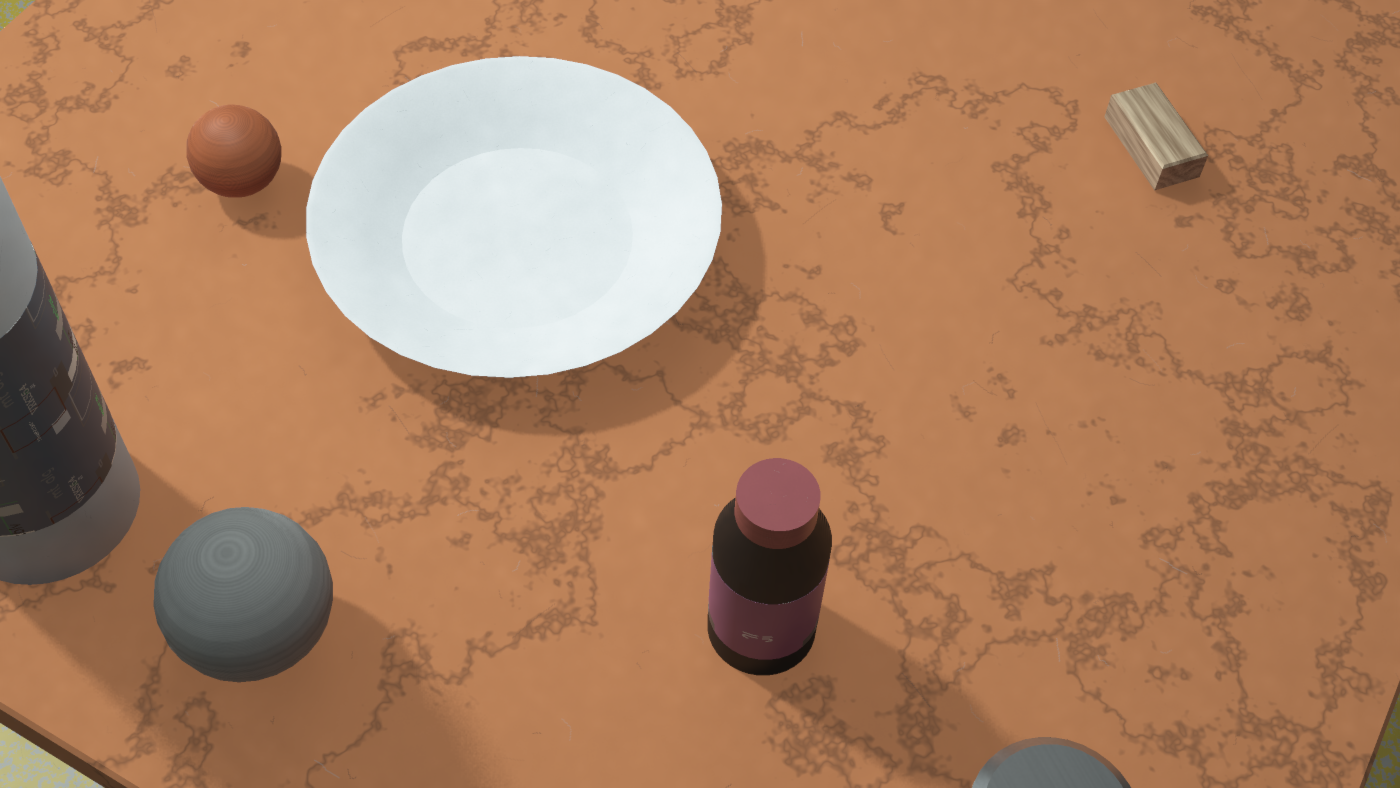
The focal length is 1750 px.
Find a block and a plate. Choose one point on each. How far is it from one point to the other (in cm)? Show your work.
Block: at (1155, 136), depth ≈ 83.5 cm
Plate: at (513, 216), depth ≈ 81.5 cm
Offset across the image ≈ 30.7 cm
Depth offset = 83.5 - 81.5 = 2.0 cm
Distance = sqrt(offset across the image^2 + depth offset^2) = sqrt(30.7^2 + 2.0^2) = 30.8 cm
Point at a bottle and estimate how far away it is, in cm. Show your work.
Pixel: (768, 569)
Edges: (711, 557), (826, 576)
Apparent size = sqrt((826 - 711)^2 + (576 - 557)^2) = 117 px
Actual size ≈ 4.3 cm
Depth = focal length * actual size / apparent size = 1750 * 4.3 / 117 = 64.3 cm
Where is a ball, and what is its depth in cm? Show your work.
Pixel: (243, 594)
Edges: (154, 594), (332, 594)
Apparent size = 332 - 154 = 178 px
Actual size ≈ 6.5 cm
Depth = focal length * actual size / apparent size = 1750 * 6.5 / 178 = 63.9 cm
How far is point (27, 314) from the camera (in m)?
0.60
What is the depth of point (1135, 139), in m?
0.84
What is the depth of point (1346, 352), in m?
0.79
